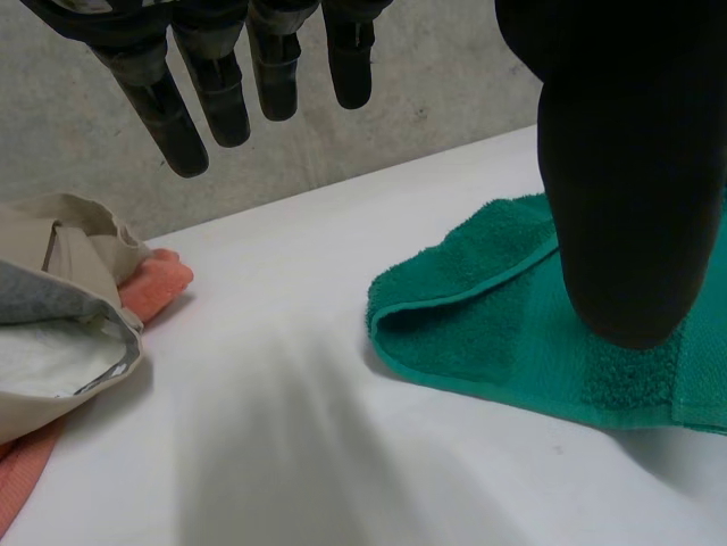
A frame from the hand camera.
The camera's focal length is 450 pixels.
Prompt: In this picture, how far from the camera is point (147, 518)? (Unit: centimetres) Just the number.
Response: 19.8

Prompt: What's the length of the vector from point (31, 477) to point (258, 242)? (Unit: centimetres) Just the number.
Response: 32.6

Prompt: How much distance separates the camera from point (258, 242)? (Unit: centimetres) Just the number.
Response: 52.0

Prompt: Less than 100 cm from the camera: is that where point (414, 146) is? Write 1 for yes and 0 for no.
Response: 1

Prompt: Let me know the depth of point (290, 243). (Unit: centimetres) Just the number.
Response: 49.2

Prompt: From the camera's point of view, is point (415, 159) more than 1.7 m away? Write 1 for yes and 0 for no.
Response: 0

